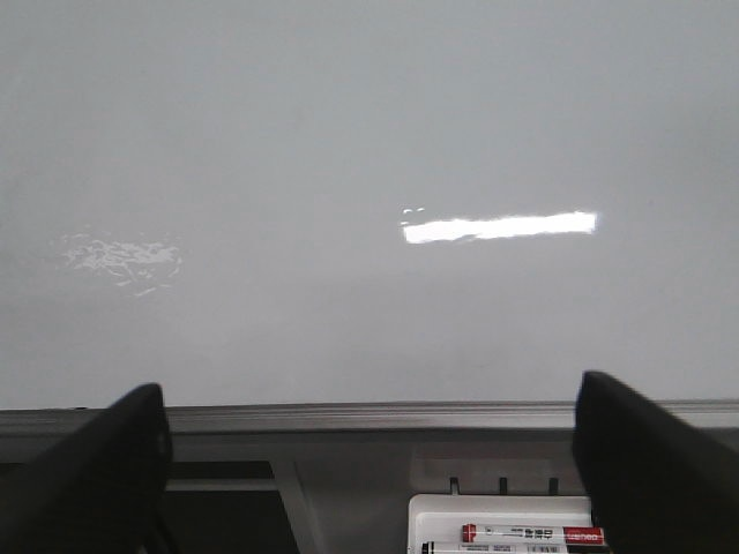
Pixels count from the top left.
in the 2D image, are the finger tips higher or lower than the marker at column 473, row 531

higher

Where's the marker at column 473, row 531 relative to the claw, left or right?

right

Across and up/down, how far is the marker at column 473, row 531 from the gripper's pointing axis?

right: 0.083 meters; down: 0.288 meters

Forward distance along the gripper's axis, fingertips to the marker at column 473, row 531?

approximately 0.251 meters

